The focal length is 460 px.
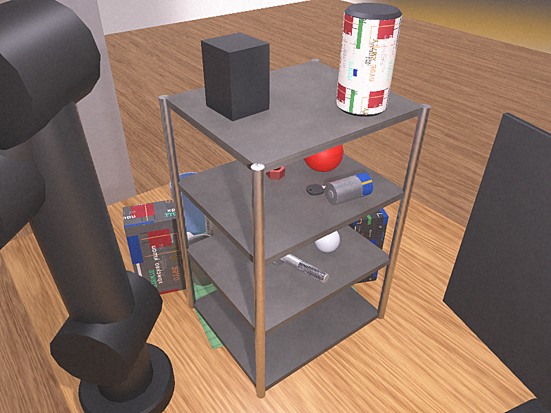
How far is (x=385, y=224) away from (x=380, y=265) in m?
0.11

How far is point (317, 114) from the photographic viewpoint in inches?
22.92

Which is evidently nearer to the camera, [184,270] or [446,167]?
[184,270]

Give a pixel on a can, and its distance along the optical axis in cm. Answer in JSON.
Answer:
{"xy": [367, 58], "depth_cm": 53.2}

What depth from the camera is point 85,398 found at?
67.4cm

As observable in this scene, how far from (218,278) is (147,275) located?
0.20m

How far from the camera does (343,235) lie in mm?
811

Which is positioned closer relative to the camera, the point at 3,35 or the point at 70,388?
the point at 3,35

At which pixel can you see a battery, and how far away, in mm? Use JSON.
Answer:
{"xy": [348, 188], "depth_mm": 639}

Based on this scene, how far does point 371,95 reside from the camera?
55.8 centimetres

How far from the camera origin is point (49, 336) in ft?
2.65

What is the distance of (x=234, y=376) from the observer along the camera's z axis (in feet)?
2.45

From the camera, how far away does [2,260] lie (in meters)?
2.04

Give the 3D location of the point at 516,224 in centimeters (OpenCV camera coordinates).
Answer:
(30.4, 2.2, 58.0)

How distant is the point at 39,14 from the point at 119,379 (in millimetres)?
440

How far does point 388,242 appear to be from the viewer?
1.02m

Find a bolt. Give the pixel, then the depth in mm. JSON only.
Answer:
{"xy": [303, 267], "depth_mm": 710}

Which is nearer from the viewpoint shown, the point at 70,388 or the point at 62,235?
the point at 62,235

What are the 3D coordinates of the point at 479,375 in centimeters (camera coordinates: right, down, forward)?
(33.5, 27.7, 75.2)

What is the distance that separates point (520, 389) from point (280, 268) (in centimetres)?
42.8

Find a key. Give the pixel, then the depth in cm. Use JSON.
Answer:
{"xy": [315, 189], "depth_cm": 68.0}
